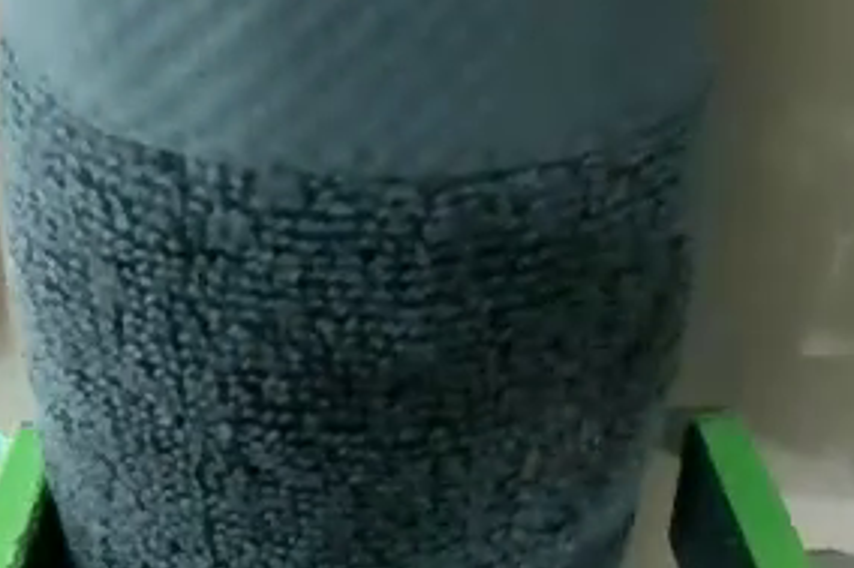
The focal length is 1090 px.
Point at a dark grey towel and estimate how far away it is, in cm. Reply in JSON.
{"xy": [350, 175], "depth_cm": 8.6}
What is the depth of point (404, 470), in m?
0.096
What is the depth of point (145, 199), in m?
0.087
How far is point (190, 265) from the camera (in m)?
0.088
